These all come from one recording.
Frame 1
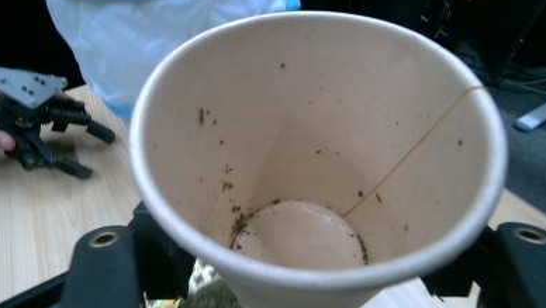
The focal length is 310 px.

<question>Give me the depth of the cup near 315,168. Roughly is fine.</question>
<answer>Around 0.15 metres.</answer>
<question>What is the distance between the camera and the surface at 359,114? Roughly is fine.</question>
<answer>0.11 metres, roughly.</answer>
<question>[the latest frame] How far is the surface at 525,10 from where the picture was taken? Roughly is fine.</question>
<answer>1.47 metres.</answer>
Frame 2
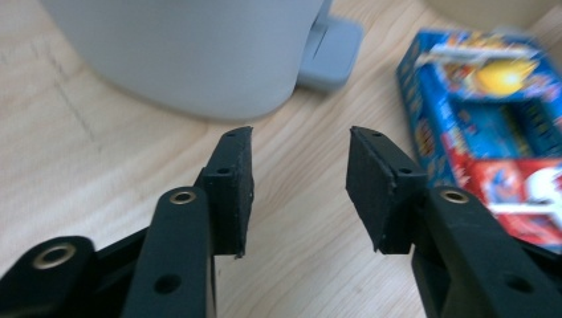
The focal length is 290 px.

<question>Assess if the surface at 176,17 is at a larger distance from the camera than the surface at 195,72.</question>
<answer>Nope</answer>
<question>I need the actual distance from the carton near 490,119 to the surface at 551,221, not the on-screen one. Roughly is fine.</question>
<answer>It's about 0.10 metres.</answer>
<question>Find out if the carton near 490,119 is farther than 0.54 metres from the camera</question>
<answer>Nope</answer>
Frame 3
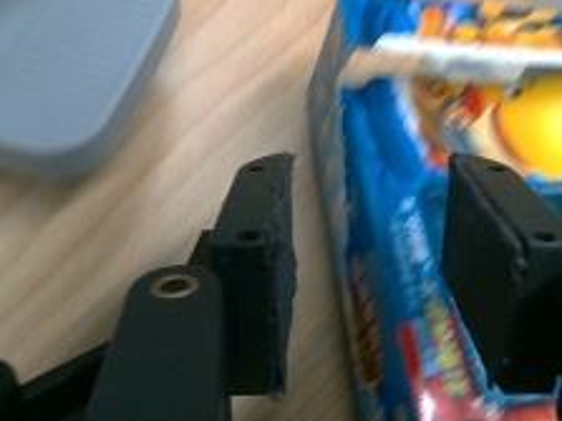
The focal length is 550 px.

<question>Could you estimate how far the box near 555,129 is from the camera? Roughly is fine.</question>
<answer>Maybe 0.13 metres.</answer>
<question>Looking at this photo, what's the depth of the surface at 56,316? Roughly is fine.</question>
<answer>0.12 metres or so.</answer>
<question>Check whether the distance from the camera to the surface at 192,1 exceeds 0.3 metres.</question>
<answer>Nope</answer>
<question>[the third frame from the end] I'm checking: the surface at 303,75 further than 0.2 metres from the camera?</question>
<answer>Nope</answer>
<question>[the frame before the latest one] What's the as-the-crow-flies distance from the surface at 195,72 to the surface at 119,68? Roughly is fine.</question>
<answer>Somewhere around 0.06 metres.</answer>
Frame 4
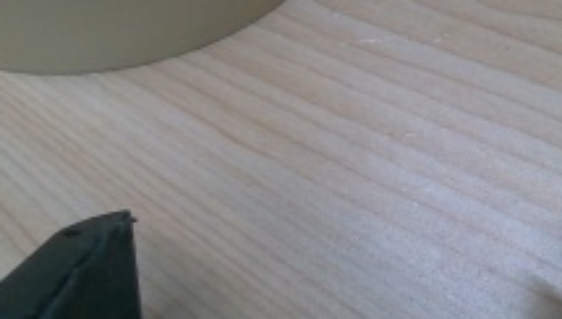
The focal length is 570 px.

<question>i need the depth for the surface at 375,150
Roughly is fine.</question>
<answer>The depth is 0.12 metres.</answer>
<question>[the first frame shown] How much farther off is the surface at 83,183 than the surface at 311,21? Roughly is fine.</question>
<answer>The surface at 83,183 is 0.32 metres farther back.</answer>
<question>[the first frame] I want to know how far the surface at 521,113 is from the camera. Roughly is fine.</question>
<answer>That's 1.45 metres.</answer>
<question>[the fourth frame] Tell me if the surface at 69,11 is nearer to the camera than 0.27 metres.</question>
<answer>Yep</answer>
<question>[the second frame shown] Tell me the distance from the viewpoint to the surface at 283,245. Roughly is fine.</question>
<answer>I'd estimate 0.16 metres.</answer>
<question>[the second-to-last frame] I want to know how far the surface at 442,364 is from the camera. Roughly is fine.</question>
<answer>It's roughly 0.10 metres from the lens.</answer>
